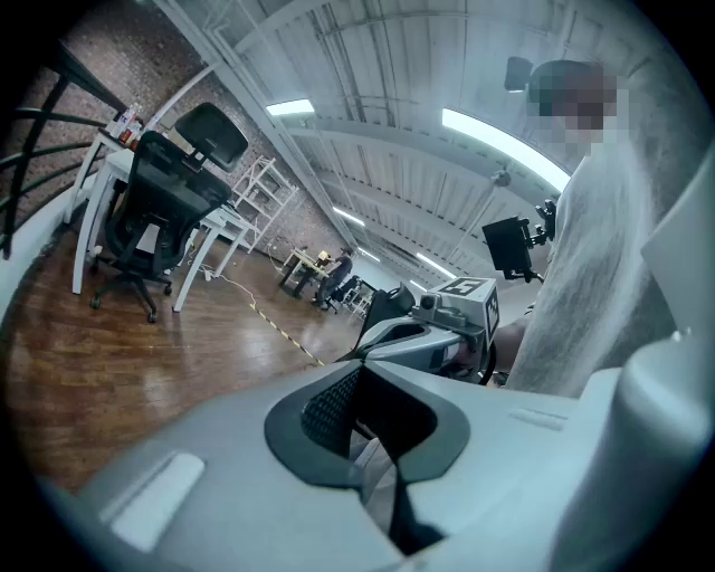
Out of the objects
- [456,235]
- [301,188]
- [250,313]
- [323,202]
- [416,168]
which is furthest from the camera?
[323,202]

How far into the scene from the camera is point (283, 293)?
2.998 meters

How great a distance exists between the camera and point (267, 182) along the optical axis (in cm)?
338.7

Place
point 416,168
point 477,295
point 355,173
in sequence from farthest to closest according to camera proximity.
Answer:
point 355,173
point 416,168
point 477,295

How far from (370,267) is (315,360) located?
12.060 ft

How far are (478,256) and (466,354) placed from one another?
342.9 cm

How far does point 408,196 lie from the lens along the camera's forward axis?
3.073 m

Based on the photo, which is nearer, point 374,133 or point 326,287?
point 374,133

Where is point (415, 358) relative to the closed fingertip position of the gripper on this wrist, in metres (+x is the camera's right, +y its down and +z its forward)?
(0.039, 0.009, 0.021)

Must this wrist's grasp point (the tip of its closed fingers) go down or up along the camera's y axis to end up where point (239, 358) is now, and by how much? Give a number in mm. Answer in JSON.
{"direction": "down", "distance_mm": 495}

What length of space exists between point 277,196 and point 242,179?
1042mm

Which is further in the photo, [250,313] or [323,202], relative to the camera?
[323,202]

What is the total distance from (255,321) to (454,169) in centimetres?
274.1

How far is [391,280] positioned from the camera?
487.5 cm

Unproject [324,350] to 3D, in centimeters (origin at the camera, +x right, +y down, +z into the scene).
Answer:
(-45.2, 87.0, 209.8)

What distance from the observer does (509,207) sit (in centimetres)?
171.7

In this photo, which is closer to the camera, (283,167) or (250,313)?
(250,313)

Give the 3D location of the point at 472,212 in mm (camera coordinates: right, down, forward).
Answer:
(1829, -1155, 2330)

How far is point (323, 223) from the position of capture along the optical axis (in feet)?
18.296

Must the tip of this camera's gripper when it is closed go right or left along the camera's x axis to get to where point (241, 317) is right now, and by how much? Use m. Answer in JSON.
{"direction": "left", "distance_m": 1.166}

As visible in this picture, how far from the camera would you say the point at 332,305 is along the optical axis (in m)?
4.333

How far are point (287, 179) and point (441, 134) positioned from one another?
3.780 m

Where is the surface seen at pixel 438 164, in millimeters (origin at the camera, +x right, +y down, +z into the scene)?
(931, -1402, 1639)

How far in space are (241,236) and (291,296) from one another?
5.514 feet

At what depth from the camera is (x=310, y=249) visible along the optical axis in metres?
5.632

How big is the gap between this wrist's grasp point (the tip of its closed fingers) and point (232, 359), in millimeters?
1344

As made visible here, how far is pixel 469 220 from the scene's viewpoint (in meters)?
2.520
